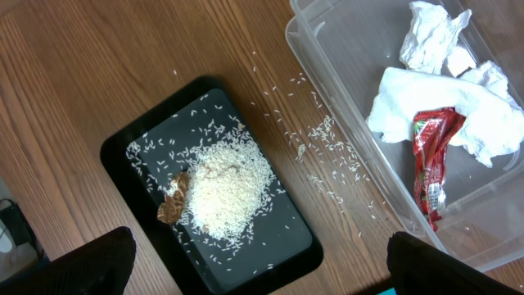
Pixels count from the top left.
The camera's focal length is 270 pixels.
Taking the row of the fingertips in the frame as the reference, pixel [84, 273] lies below it.
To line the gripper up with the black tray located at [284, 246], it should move 2.9 centimeters right and 20.5 centimeters down.
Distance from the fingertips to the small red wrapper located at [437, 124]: 28.7 centimeters.
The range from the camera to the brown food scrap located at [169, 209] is 34.7 centimeters.
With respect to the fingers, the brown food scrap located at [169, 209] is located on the left.
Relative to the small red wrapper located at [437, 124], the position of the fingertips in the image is lower.
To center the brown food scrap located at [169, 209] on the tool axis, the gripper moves 12.2 centimeters left and 15.2 centimeters down.
